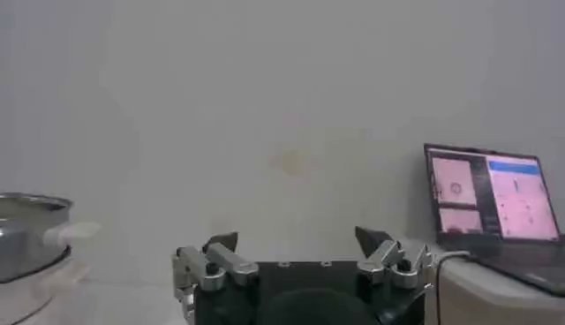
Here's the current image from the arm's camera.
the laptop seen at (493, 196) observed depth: 72.3cm
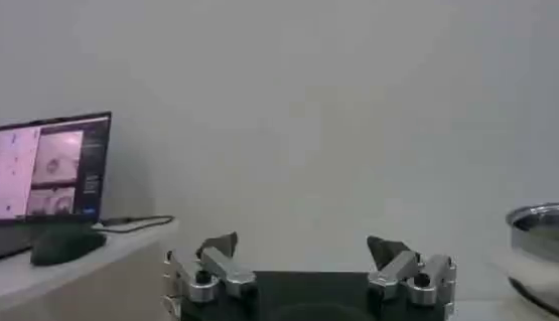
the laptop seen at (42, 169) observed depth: 77.3cm
